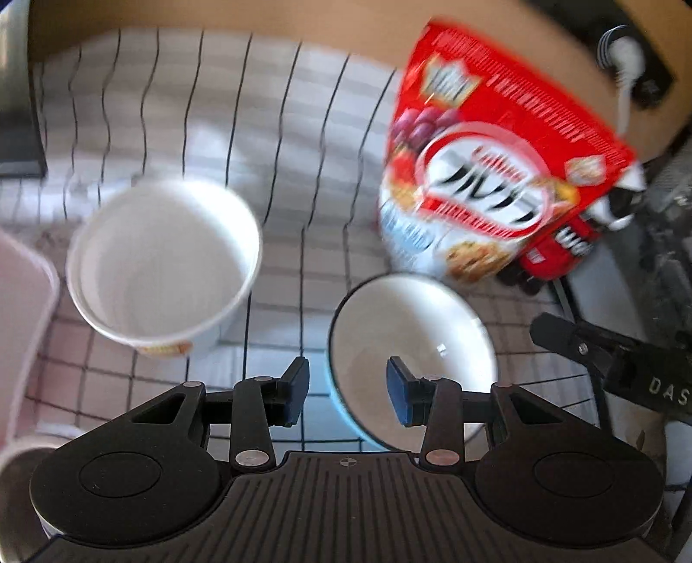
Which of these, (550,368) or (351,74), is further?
(550,368)

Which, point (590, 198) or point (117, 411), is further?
point (590, 198)

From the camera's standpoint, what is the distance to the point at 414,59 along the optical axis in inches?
8.00

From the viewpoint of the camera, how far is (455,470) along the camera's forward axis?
5.7 cm

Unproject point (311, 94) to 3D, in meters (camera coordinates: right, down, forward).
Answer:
(-0.036, -0.196, 0.289)

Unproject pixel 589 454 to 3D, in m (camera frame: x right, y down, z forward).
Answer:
(0.055, 0.038, 0.049)

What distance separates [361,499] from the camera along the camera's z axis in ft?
0.160

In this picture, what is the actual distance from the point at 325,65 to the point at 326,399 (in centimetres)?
31.1

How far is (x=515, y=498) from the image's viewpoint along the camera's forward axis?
43 millimetres

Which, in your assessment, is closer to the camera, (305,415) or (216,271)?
(305,415)

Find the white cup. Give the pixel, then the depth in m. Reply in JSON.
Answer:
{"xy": [162, 269], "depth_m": 0.271}

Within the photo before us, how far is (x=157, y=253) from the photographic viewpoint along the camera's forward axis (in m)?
0.257

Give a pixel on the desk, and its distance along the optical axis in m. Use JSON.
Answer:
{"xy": [281, 173], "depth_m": 0.302}

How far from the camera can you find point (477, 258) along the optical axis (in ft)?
0.993

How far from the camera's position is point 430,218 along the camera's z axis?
28.8cm

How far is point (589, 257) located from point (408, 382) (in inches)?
16.79

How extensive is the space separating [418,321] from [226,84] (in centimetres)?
29.6

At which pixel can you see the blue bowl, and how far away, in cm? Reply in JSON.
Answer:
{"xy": [411, 351], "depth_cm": 27.0}

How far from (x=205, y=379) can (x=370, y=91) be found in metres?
0.314

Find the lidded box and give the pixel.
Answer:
(17, 329)

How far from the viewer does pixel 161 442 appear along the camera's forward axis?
0.059m
